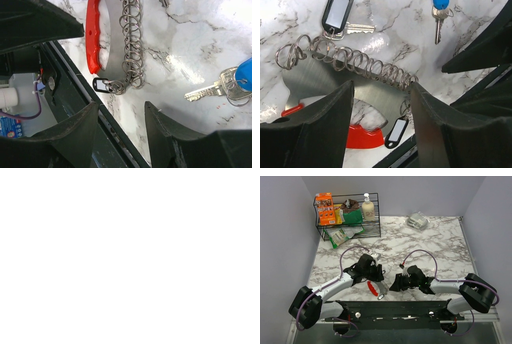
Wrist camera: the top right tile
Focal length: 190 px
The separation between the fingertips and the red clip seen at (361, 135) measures 3.6 inches.
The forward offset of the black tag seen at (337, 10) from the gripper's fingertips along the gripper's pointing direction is 2.8 inches.
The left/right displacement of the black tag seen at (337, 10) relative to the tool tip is 1.7 inches to the left.
